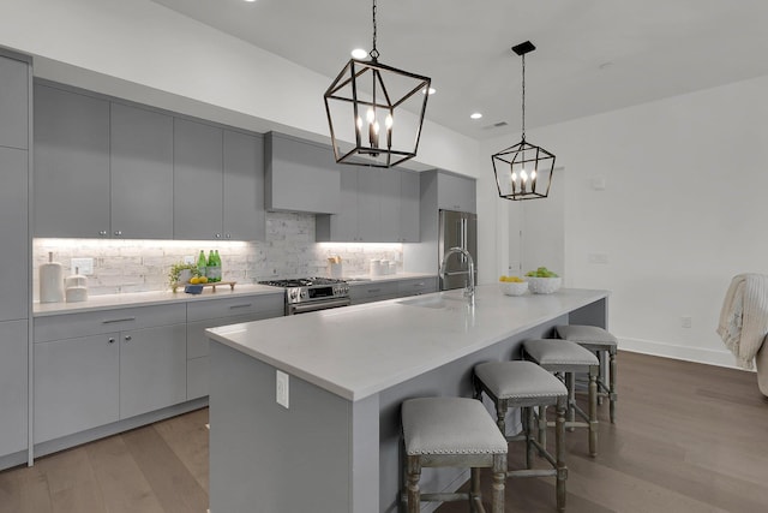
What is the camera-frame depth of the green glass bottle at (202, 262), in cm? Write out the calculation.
Edges: (201, 249), (201, 276)
Actual size across the line of sight ≈ 23.8 cm
Size in the image = 276 - 249 = 27 px
Focal length ≈ 390 px
Distance from the camera = focal length · actual size / size in the image = 390 · 23.8 / 27 = 343.8 cm
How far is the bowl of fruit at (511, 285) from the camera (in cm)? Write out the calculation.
Edges: (500, 285), (528, 285)
Actual size across the line of sight ≈ 21.8 cm
Size in the image = 528 - 500 = 28 px
Distance from the camera = focal length · actual size / size in the image = 390 · 21.8 / 28 = 303.6 cm
